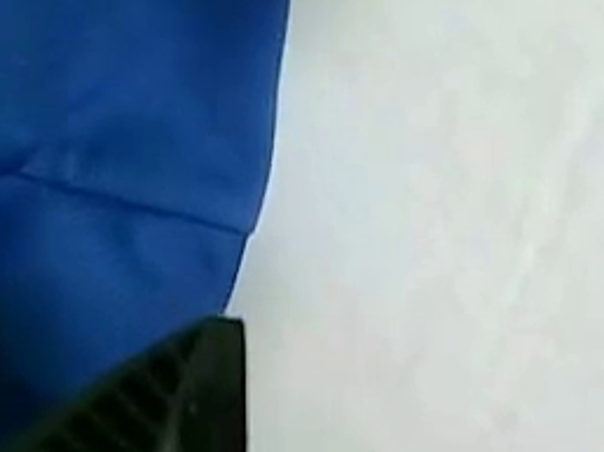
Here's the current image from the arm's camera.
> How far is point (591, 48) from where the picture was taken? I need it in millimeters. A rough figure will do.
171mm
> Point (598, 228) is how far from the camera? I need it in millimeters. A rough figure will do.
182mm
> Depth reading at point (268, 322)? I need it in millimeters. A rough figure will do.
192mm
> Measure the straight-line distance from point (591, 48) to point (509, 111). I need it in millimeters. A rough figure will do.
16mm
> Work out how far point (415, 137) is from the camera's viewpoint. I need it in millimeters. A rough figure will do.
178mm
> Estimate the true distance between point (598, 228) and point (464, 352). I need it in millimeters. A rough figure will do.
32mm
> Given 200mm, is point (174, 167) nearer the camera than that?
yes
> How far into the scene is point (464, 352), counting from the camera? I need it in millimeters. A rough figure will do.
192mm
